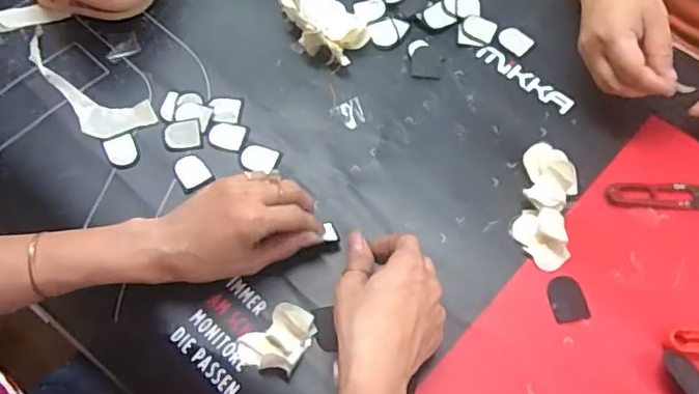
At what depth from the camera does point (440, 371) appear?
0.459 m

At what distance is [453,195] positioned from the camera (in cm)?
52.7

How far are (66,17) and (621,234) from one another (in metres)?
0.548

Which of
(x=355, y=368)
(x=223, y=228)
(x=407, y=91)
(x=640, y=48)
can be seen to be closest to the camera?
(x=355, y=368)

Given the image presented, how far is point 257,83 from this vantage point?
0.570m

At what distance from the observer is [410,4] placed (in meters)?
0.608

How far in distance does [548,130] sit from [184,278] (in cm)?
33.7

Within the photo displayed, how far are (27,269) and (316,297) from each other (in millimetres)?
210

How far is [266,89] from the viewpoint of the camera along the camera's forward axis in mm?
568

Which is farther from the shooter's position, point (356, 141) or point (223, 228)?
point (356, 141)

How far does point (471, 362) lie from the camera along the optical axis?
46.3cm

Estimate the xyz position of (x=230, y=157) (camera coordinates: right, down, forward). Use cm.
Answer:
(-10.3, -3.5, 54.3)

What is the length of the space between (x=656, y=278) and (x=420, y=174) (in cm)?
20.5

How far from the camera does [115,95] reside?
0.561 meters

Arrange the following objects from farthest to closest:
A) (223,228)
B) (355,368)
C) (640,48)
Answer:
(640,48) > (223,228) > (355,368)

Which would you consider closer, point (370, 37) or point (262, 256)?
point (262, 256)

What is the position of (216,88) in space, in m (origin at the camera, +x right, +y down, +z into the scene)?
(-0.122, -0.099, 0.568)

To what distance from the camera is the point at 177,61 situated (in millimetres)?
580

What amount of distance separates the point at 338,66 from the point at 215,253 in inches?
8.88

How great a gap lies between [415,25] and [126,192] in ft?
1.012

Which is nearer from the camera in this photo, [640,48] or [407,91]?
[640,48]

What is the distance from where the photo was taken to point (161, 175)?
527 mm

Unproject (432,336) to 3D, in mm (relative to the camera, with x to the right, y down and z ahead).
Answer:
(57, 96, 427)
